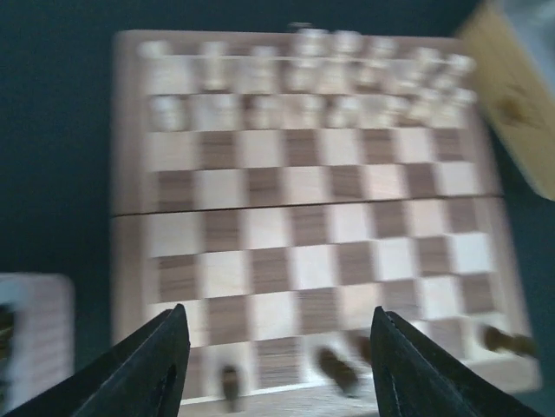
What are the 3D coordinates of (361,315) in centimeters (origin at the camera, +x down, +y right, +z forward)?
(7.2, 5.7, 23.5)

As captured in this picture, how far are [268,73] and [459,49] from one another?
0.17 m

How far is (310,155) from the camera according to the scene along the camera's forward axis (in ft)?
0.83

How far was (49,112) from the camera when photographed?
0.26 meters

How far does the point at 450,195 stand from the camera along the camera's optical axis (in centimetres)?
26.3

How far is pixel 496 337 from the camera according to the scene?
0.24m

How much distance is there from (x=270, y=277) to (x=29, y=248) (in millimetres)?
170

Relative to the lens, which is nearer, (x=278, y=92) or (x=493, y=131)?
(x=278, y=92)

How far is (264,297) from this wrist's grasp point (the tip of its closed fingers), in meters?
0.14

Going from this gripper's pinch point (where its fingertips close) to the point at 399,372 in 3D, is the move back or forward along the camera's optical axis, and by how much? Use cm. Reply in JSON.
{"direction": "back", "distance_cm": 2.1}

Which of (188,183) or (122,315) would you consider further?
(188,183)

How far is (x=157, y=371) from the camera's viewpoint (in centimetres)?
7.4

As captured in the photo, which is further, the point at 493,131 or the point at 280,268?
the point at 493,131

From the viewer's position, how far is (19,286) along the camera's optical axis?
19.8 centimetres

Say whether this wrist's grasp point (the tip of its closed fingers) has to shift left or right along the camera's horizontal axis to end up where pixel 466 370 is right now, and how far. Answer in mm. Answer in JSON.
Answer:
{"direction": "right", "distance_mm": 33}

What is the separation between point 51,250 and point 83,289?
3.6cm

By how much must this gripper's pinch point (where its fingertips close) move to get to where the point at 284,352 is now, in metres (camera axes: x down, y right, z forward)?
(0.060, 0.003, 0.127)

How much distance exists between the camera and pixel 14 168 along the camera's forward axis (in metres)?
0.24

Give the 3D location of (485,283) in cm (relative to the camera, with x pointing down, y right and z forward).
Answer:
(5.4, 15.4, 25.2)

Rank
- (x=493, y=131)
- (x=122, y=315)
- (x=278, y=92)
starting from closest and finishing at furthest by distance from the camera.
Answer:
(x=122, y=315) → (x=278, y=92) → (x=493, y=131)

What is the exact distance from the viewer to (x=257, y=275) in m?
0.23

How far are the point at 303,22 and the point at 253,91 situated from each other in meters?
0.10

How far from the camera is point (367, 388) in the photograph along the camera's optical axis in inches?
8.88

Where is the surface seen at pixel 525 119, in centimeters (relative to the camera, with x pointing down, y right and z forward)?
(-7.7, 20.9, 28.5)

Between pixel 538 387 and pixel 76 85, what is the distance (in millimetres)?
434

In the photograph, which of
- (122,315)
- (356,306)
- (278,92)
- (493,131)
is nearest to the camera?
(122,315)

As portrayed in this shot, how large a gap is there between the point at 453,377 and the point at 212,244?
0.19 m
